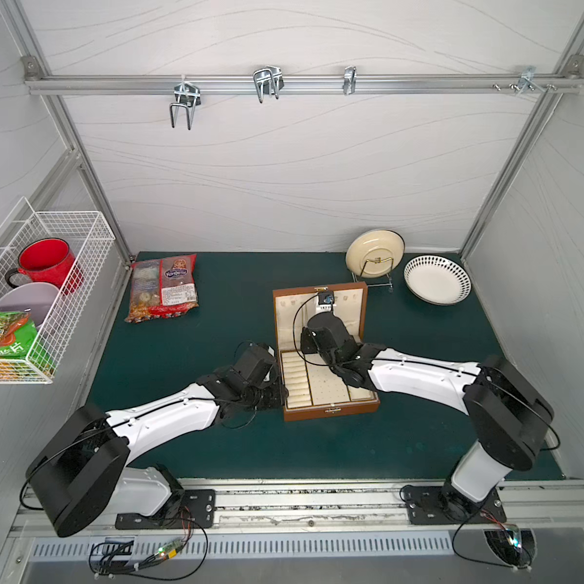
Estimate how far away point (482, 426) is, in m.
0.475
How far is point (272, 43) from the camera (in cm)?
77.4
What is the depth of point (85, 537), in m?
0.722
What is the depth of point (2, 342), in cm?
54.5
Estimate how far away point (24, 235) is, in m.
0.732
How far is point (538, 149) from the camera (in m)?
0.930
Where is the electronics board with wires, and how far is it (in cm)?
(106, 559), 69.5 cm
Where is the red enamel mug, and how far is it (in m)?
(51, 261), 0.664 m
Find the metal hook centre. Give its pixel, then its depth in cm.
(268, 81), 78.4 cm
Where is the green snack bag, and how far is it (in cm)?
(6, 335), 54.4 cm
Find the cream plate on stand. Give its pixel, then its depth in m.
(378, 253), 1.037 m
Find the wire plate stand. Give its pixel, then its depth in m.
(355, 279), 1.117 m
